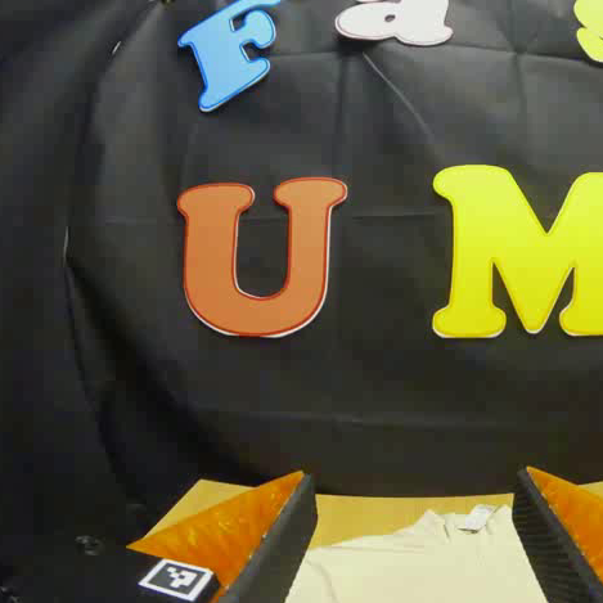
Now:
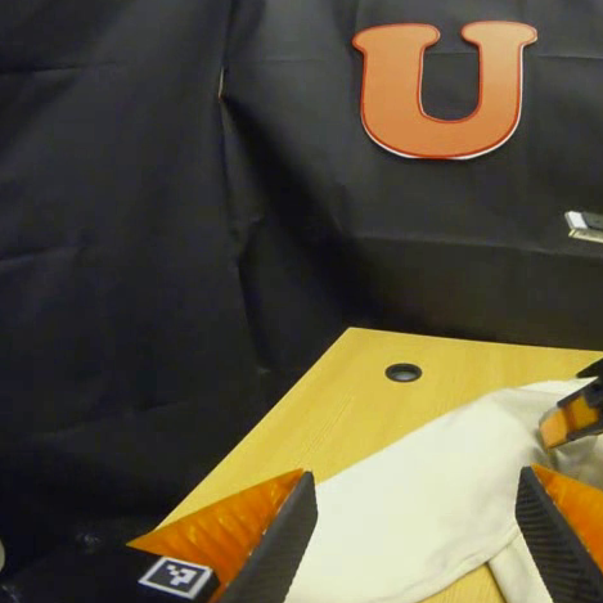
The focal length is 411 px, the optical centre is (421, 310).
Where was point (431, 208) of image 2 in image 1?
[250, 382]
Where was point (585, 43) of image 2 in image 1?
[395, 195]
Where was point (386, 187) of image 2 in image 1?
[211, 362]
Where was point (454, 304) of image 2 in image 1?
[284, 467]
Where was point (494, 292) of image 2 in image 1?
[317, 457]
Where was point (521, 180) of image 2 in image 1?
[332, 355]
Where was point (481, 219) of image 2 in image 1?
[295, 392]
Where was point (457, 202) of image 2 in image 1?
[271, 376]
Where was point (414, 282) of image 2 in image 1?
[245, 447]
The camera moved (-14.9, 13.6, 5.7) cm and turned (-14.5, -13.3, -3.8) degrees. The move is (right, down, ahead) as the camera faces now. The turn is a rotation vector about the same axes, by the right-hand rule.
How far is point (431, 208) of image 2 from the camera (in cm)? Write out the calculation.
Same point in image 1: (250, 382)
Lens distortion: too large to triangulate
Depth by eye ≈ 63.8 cm
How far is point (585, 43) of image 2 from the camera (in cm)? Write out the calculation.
Same point in image 1: (395, 195)
Lens distortion: too large to triangulate
Depth by eye ≈ 47.7 cm
